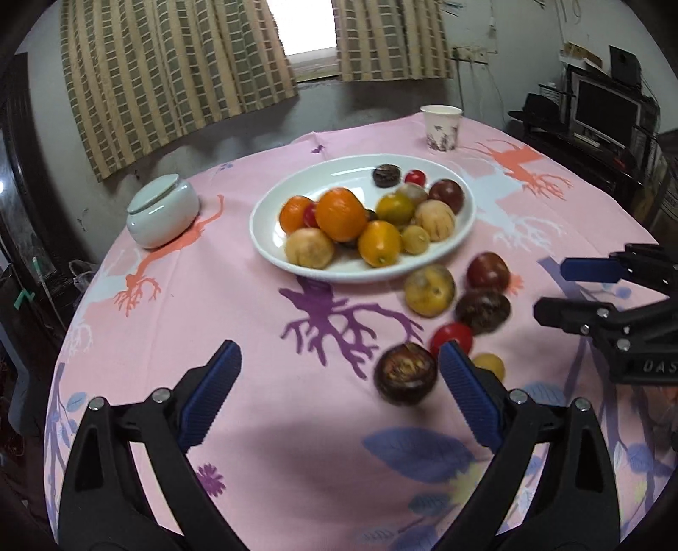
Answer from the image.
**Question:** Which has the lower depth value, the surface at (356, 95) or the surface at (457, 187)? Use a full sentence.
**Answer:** Looking at the surface at (356, 95) and the surface at (457, 187), the camera sits closer to the surface at (457, 187).

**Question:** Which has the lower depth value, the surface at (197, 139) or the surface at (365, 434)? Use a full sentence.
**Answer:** Looking at the surface at (197, 139) and the surface at (365, 434), the camera sits closer to the surface at (365, 434).

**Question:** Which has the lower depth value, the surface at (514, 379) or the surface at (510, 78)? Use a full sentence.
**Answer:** Looking at the surface at (514, 379) and the surface at (510, 78), the camera sits closer to the surface at (514, 379).

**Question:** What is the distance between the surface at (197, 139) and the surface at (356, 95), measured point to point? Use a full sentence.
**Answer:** From the surface at (197, 139) to the surface at (356, 95) it is 66.1 centimeters.

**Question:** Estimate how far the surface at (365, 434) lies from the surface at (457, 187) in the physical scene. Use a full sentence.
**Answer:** The segment joining the surface at (457, 187) and the surface at (365, 434) has a length of 24.5 centimeters.

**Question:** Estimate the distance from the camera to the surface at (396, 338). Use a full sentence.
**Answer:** Measured from the camera, the surface at (396, 338) is 18.5 centimeters away.

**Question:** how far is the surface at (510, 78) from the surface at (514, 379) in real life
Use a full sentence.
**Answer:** The surface at (510, 78) lies at a distance from the surface at (514, 379) of about 148.5 centimeters.

